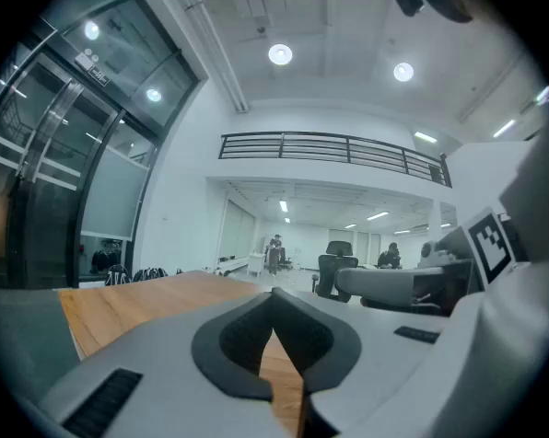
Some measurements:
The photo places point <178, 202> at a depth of 2.24 meters.
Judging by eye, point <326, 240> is 5.86 meters from the camera.
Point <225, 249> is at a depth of 4.27 meters.
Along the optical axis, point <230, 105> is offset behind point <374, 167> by 0.68 meters.
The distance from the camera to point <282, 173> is 2.76 meters.
